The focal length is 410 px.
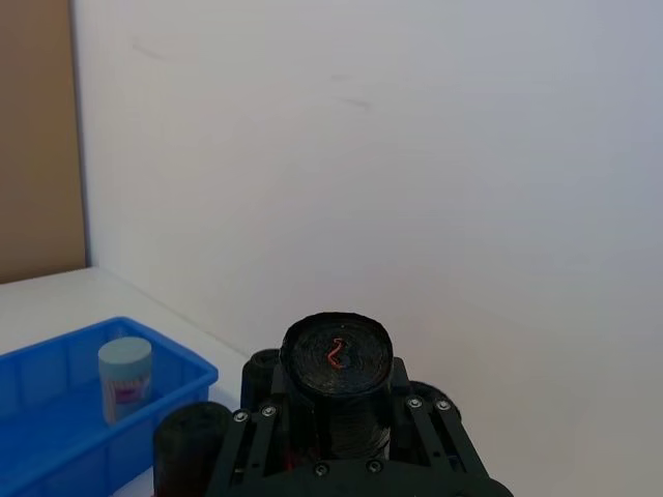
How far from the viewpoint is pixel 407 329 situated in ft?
1.337

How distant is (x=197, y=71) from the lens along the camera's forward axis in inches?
20.66

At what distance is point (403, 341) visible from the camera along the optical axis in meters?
0.412

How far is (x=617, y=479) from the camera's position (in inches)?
12.38

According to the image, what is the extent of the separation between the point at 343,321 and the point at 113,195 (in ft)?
2.252

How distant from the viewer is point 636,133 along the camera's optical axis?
272 millimetres

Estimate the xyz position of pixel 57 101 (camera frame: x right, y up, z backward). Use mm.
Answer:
(-459, 248, -681)

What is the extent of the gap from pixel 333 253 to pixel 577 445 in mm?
279

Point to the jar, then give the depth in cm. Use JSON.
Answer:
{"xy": [125, 378], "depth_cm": 39.5}

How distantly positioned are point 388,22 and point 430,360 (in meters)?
0.319

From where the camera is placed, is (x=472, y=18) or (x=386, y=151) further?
(x=386, y=151)

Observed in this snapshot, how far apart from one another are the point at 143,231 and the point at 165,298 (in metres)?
0.118

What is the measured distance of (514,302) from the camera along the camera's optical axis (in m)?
0.340

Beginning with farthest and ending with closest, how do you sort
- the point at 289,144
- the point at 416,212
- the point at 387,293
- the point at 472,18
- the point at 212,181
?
1. the point at 212,181
2. the point at 289,144
3. the point at 387,293
4. the point at 416,212
5. the point at 472,18

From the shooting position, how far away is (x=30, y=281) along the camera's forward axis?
0.698 m

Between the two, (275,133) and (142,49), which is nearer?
(275,133)

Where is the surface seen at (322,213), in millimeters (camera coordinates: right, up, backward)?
(-8, 39, -448)

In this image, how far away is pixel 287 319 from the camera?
1.671 feet
